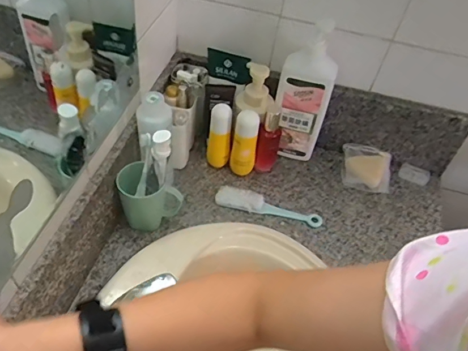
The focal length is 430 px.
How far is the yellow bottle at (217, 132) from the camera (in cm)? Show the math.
Edges: (221, 103), (217, 168)
Real size ~ 13.1 cm
Size in the image = sqrt((221 - 217)**2 + (168 - 103)**2) = 65 px
Depth = focal length * real size / size in the image = 430 * 13.1 / 65 = 86.7 cm
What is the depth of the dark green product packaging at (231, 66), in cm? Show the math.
Edges: (206, 65), (251, 77)
Real size ~ 9.0 cm
Size in the image = sqrt((251 - 206)**2 + (77 - 65)**2) = 47 px
Depth = focal length * real size / size in the image = 430 * 9.0 / 47 = 82.3 cm
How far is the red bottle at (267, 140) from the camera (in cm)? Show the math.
Edges: (274, 107), (263, 173)
Real size ~ 13.2 cm
Size in the image = sqrt((274 - 263)**2 + (173 - 107)**2) = 67 px
Depth = focal length * real size / size in the image = 430 * 13.2 / 67 = 84.7 cm
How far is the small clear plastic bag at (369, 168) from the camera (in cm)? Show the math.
Edges: (366, 146), (366, 191)
Real size ~ 9.5 cm
Size in the image = 191 - 146 = 45 px
Depth = focal length * real size / size in the image = 430 * 9.5 / 45 = 90.8 cm
